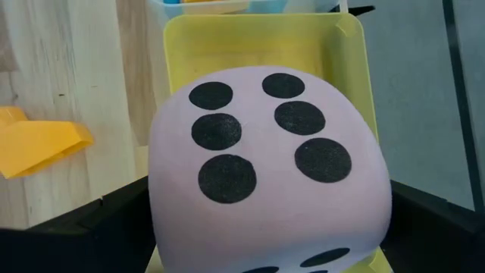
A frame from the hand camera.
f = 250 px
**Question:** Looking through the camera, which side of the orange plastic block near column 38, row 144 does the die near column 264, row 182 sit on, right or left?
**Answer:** right

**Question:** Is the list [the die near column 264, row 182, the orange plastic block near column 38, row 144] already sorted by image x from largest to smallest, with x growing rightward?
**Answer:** yes

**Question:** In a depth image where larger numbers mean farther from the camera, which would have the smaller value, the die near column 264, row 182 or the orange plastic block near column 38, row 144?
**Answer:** the die

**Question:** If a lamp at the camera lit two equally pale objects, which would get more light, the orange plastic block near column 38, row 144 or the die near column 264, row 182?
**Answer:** the die

